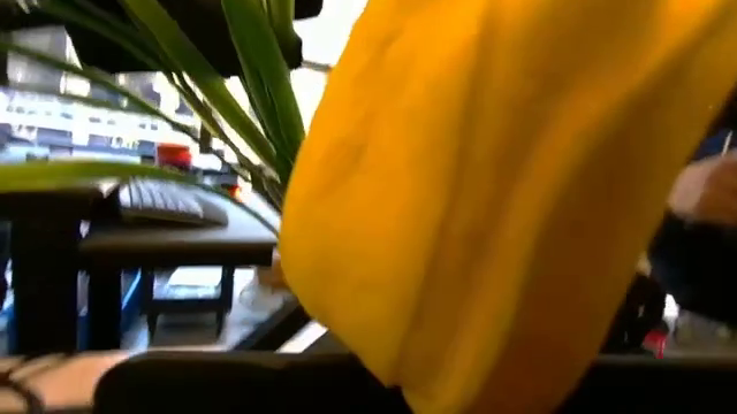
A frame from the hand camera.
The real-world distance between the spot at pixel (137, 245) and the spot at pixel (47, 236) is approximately 14.0 centimeters.
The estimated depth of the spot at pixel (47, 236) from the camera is 50.2 centimeters.
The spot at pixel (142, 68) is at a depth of 13.8 centimeters.
